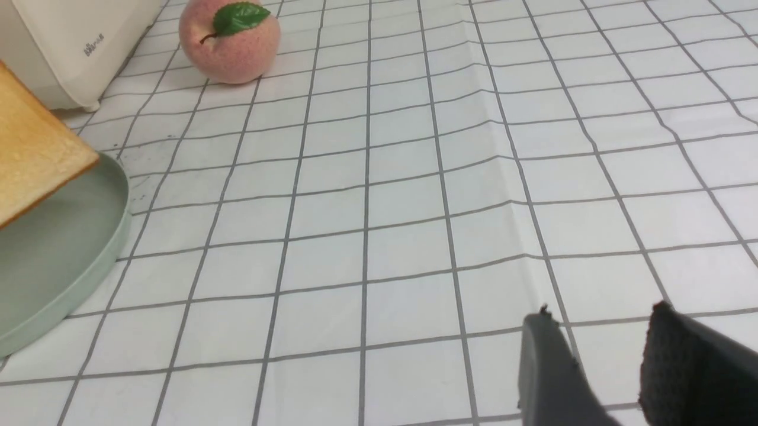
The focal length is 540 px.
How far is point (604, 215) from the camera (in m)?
0.282
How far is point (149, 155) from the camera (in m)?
0.395
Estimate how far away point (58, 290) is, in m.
0.304
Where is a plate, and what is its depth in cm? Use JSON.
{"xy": [61, 243], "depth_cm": 33.3}
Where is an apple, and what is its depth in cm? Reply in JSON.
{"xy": [230, 33], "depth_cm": 40.6}
